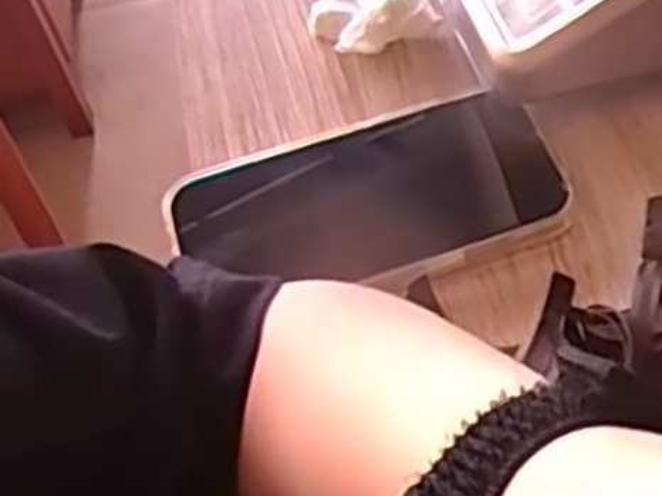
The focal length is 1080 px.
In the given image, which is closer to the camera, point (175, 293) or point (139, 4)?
point (175, 293)

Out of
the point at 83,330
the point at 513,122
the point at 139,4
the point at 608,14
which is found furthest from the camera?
the point at 139,4

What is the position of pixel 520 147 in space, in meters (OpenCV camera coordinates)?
(0.081, -0.043, 0.454)

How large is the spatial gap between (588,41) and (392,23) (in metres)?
0.090

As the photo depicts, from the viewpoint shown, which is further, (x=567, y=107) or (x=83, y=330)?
(x=567, y=107)

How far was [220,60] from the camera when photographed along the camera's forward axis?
19.29 inches

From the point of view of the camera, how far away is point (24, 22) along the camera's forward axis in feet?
4.242

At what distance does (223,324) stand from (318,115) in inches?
7.00

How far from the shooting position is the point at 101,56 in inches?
64.04

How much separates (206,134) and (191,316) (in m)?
0.190

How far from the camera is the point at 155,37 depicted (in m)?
1.609

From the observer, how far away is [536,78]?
0.423 m

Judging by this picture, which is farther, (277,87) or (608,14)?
(277,87)

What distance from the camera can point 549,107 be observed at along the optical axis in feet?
1.407

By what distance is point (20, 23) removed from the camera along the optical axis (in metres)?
1.294

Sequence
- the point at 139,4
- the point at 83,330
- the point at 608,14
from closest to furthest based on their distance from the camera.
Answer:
the point at 83,330 → the point at 608,14 → the point at 139,4

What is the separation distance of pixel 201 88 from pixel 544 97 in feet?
0.499

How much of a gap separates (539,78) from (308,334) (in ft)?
0.597

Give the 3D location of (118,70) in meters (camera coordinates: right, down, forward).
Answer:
(-0.317, -0.268, 1.633)

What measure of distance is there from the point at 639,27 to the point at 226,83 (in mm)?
182

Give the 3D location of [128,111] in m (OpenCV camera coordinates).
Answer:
(-0.300, -0.206, 1.632)

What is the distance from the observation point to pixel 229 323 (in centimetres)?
29.0

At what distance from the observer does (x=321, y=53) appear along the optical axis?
1.556 ft
